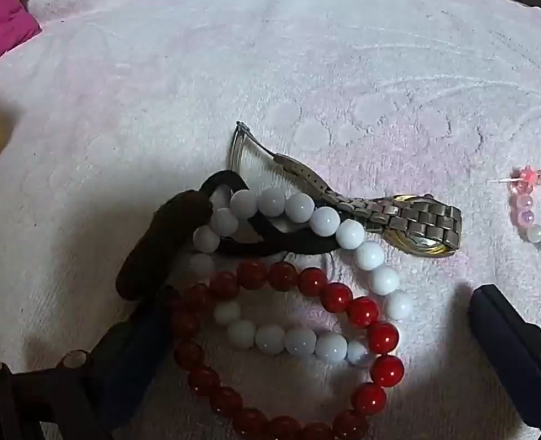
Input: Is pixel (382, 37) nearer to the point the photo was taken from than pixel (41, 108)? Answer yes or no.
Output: no
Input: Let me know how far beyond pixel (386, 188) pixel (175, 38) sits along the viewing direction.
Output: approximately 0.089 metres
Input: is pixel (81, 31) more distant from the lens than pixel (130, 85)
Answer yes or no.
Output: yes
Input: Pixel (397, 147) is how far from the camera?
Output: approximately 0.138 metres
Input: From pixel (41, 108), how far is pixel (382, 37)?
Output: approximately 0.239 metres
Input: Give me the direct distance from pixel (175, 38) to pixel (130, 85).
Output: approximately 0.064 metres
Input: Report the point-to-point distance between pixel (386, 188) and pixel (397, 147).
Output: approximately 0.024 metres
